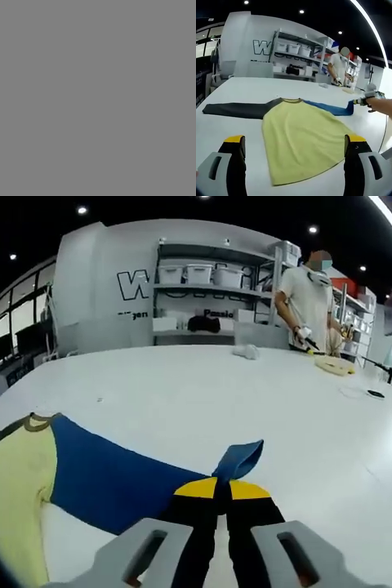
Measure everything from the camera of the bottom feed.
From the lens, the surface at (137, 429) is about 28.9 centimeters away.
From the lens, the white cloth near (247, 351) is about 71.7 centimeters away.
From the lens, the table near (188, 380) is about 48.5 centimeters away.
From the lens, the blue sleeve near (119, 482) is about 18.7 centimeters away.
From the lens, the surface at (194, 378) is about 50.0 centimeters away.
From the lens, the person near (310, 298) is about 87.3 centimeters away.
